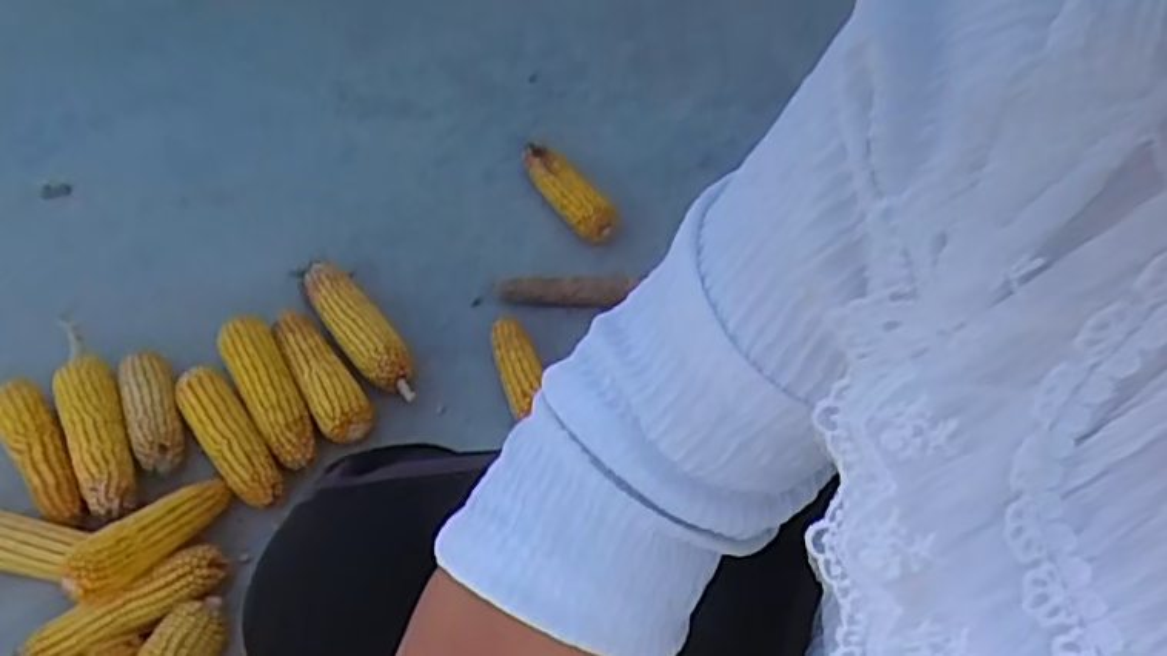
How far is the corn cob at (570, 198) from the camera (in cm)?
94.6
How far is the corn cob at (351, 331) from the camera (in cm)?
89.1
